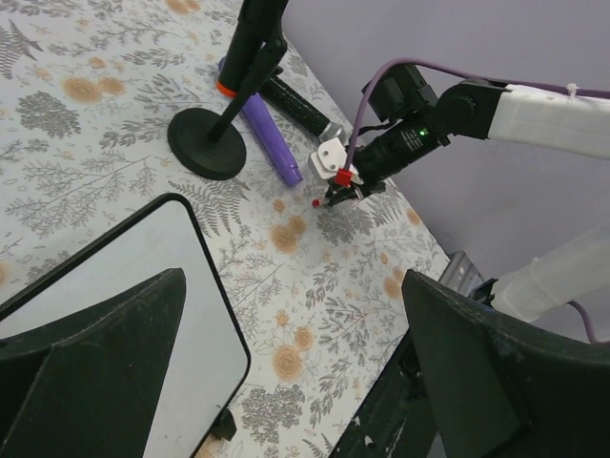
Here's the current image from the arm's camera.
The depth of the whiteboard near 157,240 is two hundred sixty-five millimetres.
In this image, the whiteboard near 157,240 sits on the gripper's left.
